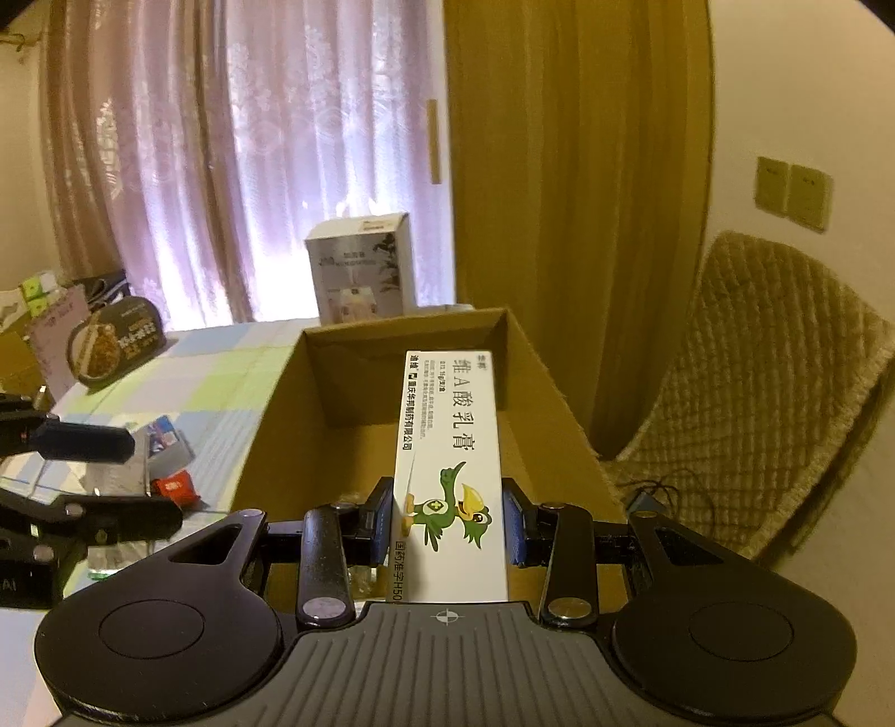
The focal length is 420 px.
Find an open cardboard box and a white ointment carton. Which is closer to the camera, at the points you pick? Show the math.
Open cardboard box: pixel (269, 448), depth ≈ 29.0 cm
White ointment carton: pixel (451, 465), depth ≈ 14.0 cm
Compare the depths: 14.0 < 29.0
Closer to the camera: white ointment carton
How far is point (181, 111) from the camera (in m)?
1.085
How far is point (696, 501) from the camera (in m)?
0.635
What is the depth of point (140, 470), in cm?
36.7
